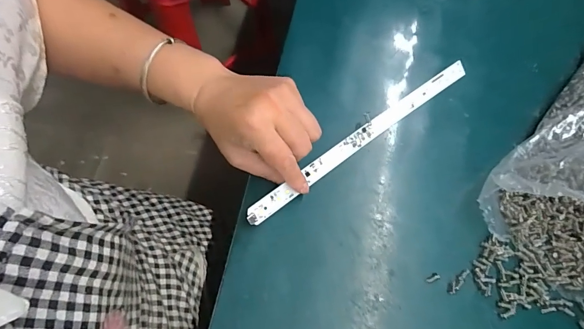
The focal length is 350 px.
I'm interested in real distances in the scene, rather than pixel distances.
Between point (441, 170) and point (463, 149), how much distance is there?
3.7 centimetres

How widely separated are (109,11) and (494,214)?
40.6 cm

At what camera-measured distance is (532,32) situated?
0.431m

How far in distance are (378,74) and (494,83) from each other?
136 millimetres

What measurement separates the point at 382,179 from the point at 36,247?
280 mm

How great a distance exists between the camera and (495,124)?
14.95 inches

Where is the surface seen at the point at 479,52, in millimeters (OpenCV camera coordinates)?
(223, -133, 416)

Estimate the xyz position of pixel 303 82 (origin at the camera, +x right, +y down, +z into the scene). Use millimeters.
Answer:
(12, -88, 379)

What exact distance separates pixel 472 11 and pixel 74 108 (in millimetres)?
1239

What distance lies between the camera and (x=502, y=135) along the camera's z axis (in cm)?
37.5

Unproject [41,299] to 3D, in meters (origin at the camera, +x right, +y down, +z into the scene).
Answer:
(-0.133, 0.072, 0.185)

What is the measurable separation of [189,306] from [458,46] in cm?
41.7

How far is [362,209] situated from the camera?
33.4 centimetres

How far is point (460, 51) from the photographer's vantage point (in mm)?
412

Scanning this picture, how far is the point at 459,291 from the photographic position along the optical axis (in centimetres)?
31.4

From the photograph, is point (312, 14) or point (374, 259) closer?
point (374, 259)

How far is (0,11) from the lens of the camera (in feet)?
0.800

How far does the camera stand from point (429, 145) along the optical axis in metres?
0.367

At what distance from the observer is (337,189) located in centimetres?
33.6

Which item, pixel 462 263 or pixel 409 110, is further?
pixel 409 110

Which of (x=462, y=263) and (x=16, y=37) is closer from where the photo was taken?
(x=16, y=37)

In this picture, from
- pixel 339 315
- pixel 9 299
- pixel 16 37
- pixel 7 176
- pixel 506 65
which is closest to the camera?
pixel 9 299

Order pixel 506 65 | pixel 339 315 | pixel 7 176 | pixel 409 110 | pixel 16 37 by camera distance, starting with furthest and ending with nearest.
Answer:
pixel 506 65 > pixel 409 110 > pixel 339 315 > pixel 16 37 > pixel 7 176
